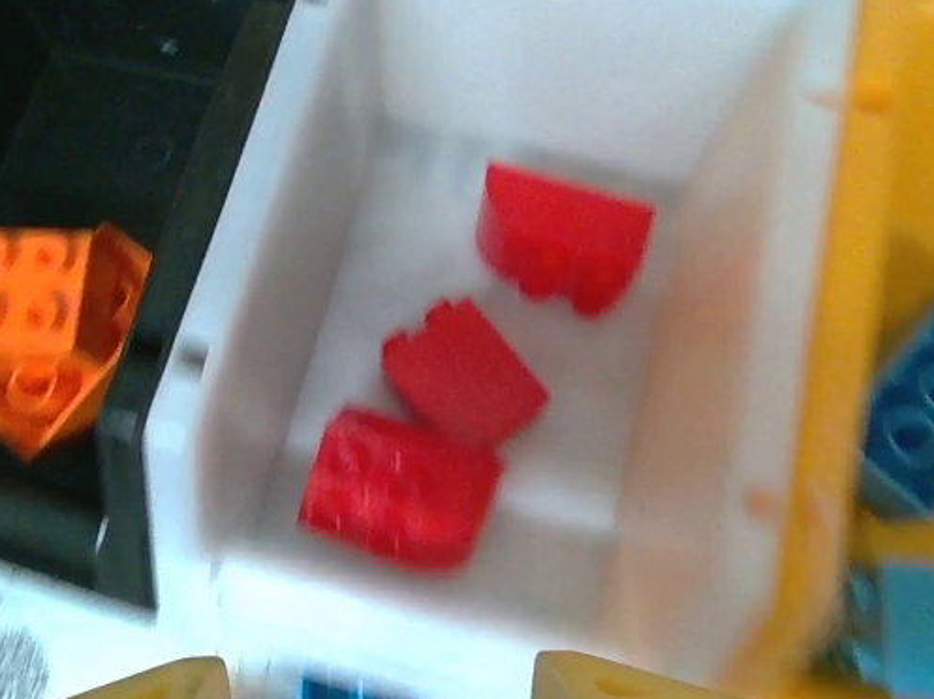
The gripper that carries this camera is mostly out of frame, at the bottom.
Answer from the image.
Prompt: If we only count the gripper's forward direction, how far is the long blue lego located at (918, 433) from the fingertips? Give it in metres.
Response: 0.099 m

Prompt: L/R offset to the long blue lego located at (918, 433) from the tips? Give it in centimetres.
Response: Right 14.2 cm

